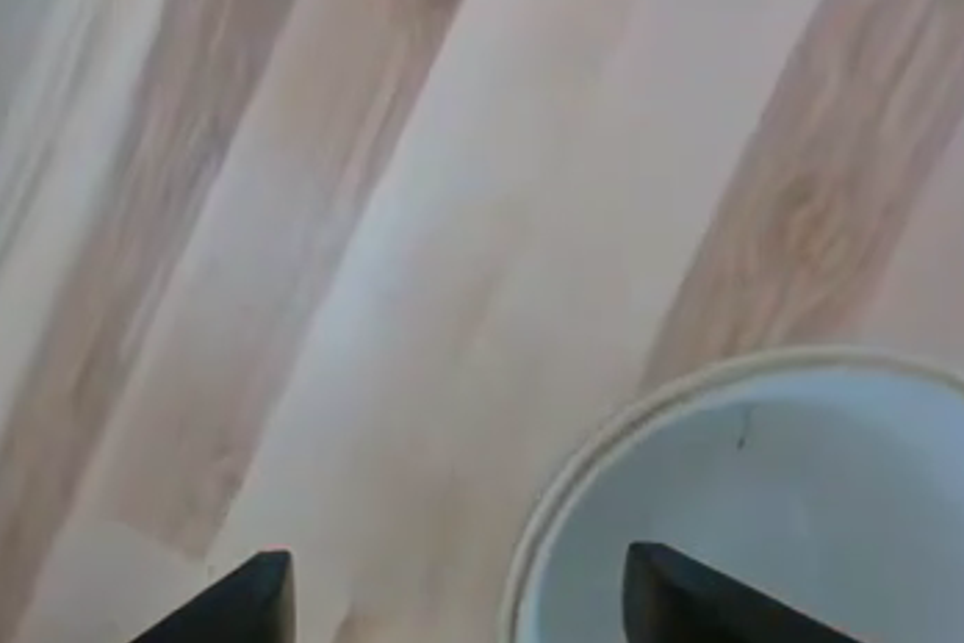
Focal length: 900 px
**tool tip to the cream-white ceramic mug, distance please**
The fingertips are 173 millimeters from the cream-white ceramic mug.

